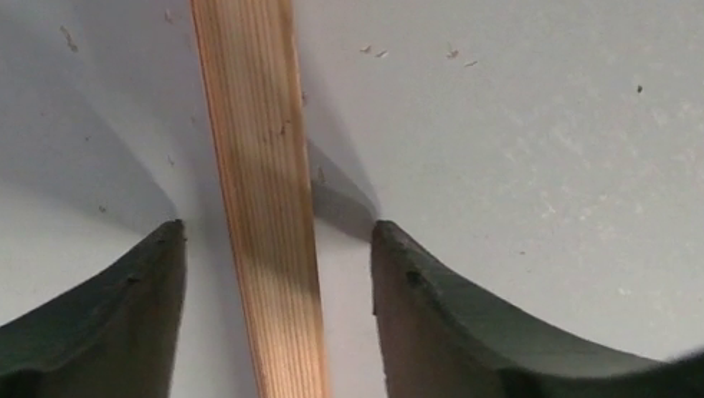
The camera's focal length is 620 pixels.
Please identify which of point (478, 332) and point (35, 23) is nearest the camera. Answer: point (478, 332)
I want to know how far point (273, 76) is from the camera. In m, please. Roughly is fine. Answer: 0.11
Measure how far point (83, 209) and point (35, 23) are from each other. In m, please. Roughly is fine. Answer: 0.05
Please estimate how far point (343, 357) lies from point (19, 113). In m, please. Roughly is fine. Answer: 0.11
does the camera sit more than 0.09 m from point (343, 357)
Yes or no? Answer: yes
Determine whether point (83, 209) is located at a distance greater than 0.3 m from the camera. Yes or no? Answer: no
